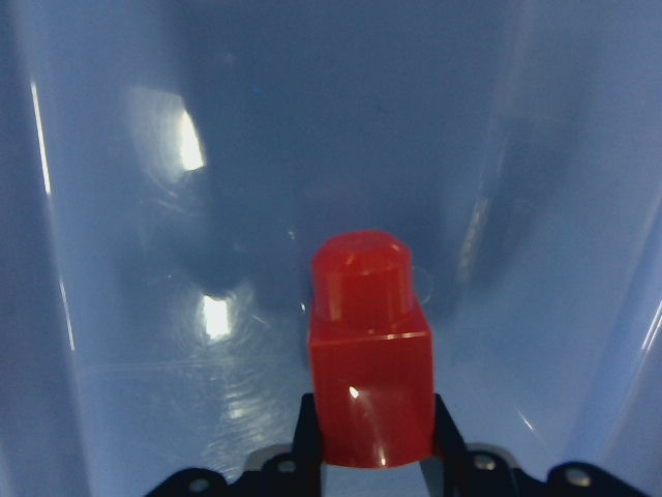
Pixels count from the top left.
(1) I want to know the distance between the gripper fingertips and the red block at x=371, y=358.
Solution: The red block at x=371, y=358 is 4 cm away.
